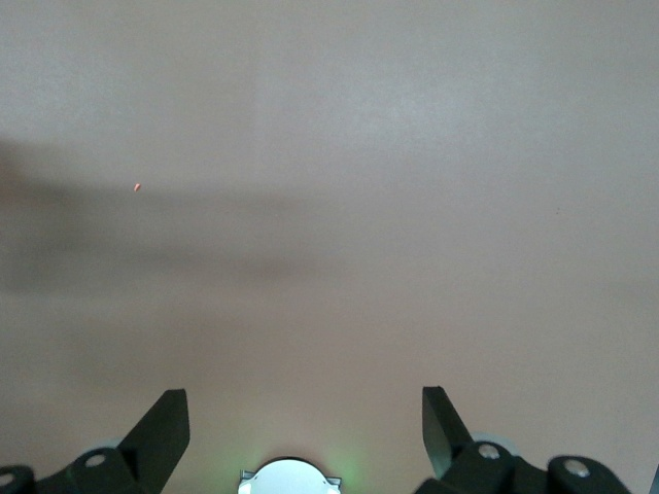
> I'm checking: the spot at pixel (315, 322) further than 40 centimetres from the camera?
yep
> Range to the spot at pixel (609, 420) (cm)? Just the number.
71.6
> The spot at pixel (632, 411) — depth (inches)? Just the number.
28.0
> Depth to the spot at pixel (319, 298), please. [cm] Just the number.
65.9
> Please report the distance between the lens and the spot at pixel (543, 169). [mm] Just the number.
604
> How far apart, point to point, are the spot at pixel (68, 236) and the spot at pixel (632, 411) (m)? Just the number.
1.017
